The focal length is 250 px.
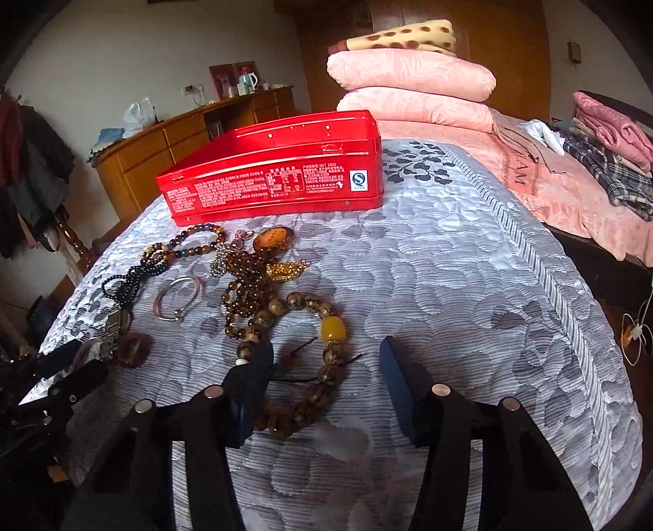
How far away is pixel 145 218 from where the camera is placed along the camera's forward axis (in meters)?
0.314

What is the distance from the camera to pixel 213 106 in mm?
1489

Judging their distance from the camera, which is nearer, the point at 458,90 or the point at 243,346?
the point at 243,346

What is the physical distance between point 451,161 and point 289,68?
394.8cm

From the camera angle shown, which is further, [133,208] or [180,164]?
[133,208]

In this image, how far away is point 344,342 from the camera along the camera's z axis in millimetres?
130

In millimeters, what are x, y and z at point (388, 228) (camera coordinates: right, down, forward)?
(52, -42, 204)

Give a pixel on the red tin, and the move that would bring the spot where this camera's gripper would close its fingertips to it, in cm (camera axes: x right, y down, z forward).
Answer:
(278,172), offset (-4.5, -13.3, 8.2)

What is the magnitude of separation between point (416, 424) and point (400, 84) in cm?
102.8

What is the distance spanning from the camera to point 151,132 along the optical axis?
1.115 meters

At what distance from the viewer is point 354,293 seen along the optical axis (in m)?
0.158

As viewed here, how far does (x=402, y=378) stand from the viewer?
3.24 inches

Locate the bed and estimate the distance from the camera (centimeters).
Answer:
[469,286], 14.7 centimeters

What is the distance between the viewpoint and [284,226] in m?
0.227

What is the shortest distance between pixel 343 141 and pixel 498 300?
0.551 ft

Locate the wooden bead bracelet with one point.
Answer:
[304,360]

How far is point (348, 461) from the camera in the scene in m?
0.086

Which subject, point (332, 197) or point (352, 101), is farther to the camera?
point (352, 101)

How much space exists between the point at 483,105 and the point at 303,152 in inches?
38.19

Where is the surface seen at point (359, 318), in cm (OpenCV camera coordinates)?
(1.9, 2.3, 14.4)
